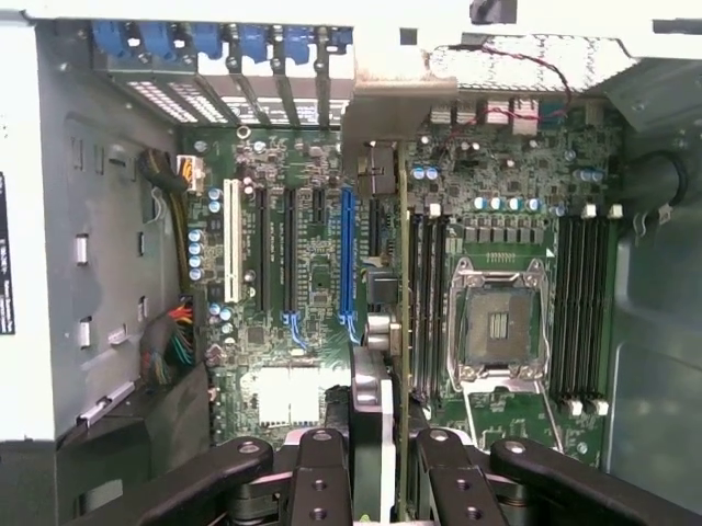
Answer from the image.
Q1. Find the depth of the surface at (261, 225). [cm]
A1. 31cm

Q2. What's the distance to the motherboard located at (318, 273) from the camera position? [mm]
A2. 315mm

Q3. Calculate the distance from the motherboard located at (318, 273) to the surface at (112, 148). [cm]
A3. 15cm

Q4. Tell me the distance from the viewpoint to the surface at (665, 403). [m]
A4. 0.28m

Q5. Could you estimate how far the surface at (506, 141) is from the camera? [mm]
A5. 313mm

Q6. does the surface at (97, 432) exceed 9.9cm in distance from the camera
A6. Yes

